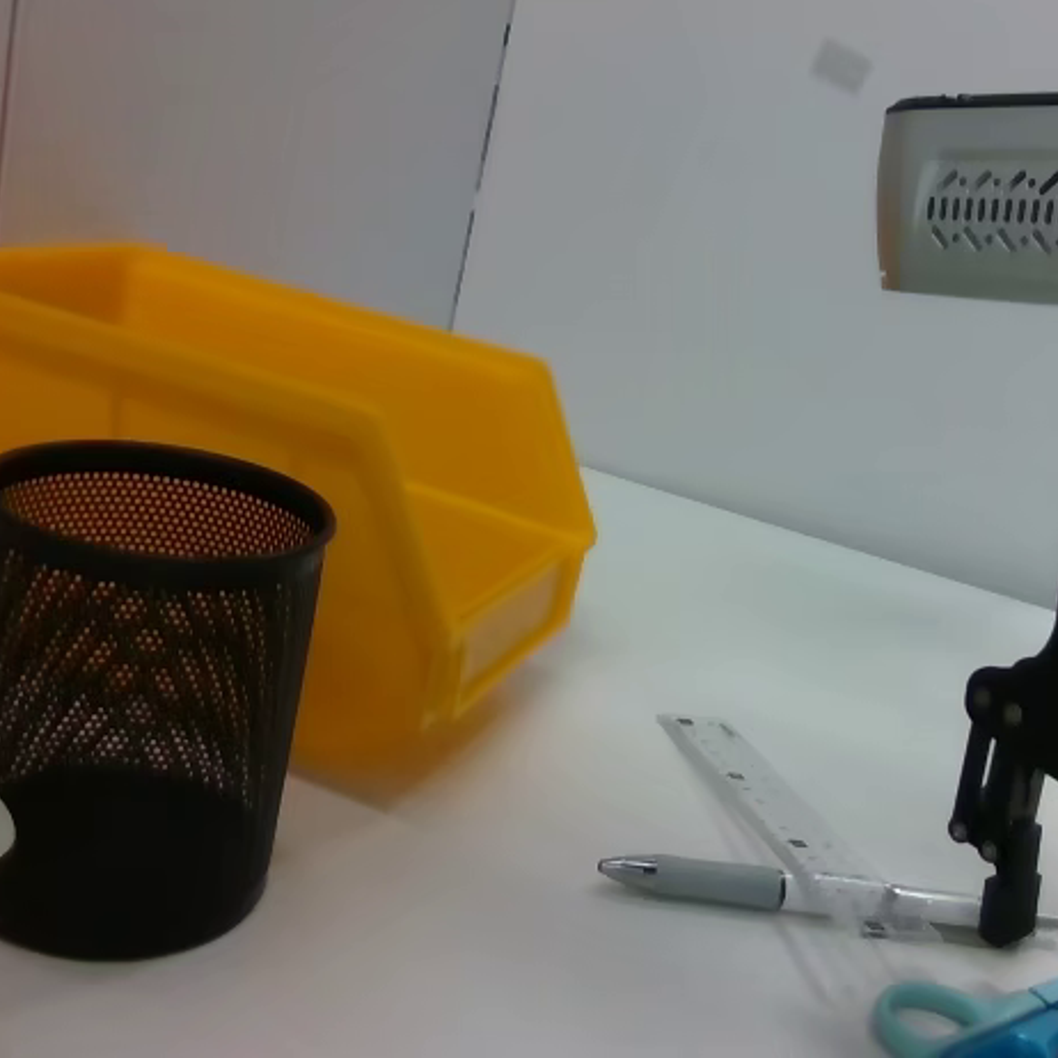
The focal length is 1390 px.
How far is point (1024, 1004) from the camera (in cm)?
39.1
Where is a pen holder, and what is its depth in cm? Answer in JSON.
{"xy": [145, 575], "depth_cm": 30.2}
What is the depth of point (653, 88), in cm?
81.1
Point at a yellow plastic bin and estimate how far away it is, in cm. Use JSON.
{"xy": [427, 429], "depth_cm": 53.3}
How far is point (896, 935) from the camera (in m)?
0.417
